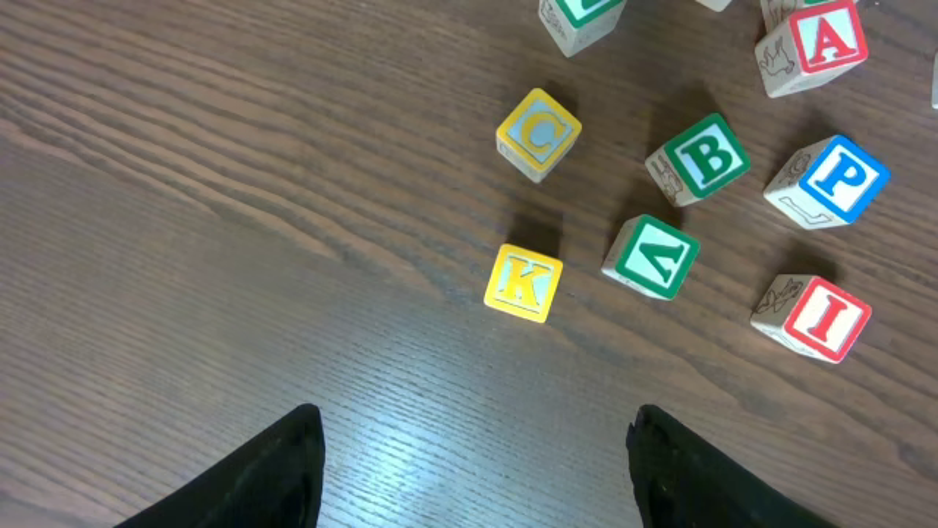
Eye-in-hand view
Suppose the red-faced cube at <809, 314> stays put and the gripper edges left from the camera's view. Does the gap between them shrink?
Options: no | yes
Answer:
no
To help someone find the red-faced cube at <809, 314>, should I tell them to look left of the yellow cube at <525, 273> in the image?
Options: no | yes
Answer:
no
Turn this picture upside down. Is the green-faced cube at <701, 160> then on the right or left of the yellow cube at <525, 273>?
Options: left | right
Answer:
left
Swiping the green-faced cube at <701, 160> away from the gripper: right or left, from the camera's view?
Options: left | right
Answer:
right
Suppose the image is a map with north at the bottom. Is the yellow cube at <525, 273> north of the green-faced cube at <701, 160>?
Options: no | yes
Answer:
yes
